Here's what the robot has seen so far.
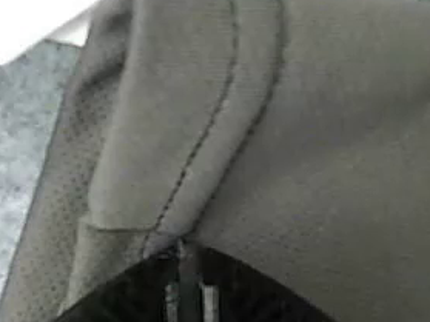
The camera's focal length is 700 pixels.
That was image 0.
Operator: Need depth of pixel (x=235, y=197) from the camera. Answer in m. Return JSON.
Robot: {"result_m": 0.114}
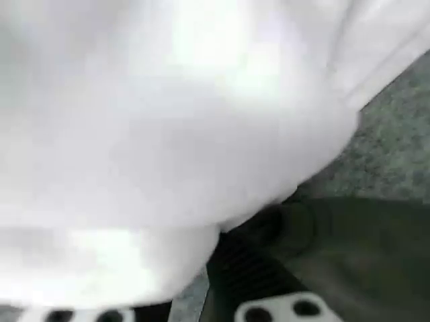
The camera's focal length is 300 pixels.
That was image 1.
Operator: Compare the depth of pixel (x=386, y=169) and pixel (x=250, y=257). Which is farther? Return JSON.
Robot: {"result": "pixel (x=386, y=169)"}
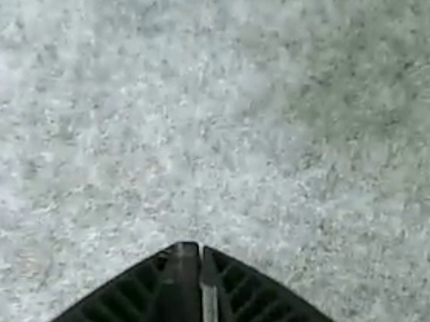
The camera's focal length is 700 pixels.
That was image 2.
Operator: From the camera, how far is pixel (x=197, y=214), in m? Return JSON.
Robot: {"result_m": 0.163}
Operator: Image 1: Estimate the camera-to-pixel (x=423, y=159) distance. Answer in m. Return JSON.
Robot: {"result_m": 0.118}
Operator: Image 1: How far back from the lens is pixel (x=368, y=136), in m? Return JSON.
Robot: {"result_m": 0.115}
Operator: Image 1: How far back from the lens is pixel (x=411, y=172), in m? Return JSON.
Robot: {"result_m": 0.120}
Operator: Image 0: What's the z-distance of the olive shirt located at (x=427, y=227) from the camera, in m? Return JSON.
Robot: {"result_m": 0.116}
